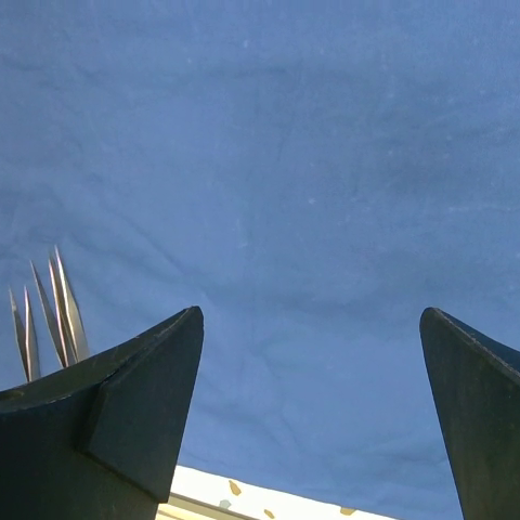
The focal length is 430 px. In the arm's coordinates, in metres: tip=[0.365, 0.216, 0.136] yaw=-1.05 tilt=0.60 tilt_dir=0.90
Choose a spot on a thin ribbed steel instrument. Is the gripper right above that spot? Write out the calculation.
Thin ribbed steel instrument: at (64, 322)
Where the gripper would land: (361, 236)
Error right in the picture ~ -0.239 m
Error up in the picture ~ -0.087 m
Picture right, in the arm's axes = (cos(yaw), sin(yaw)) = (cos(-1.05), sin(-1.05)) = (0.498, -0.867)
Picture up, in the arm's axes = (-sin(yaw), cos(yaw)) = (0.867, 0.498)
Move = error right * picture right + error up * picture up = -0.239 * (0.498, -0.867) + (-0.087) * (0.867, 0.498) = (-0.194, 0.164) m
New position = tip + move = (0.365, 0.216) + (-0.194, 0.164) = (0.171, 0.380) m
Length of the move = sqrt((-0.194)**2 + 0.164**2) = 0.254 m
Lined up (within 0.02 m)? 0.254 >= 0.02, so no
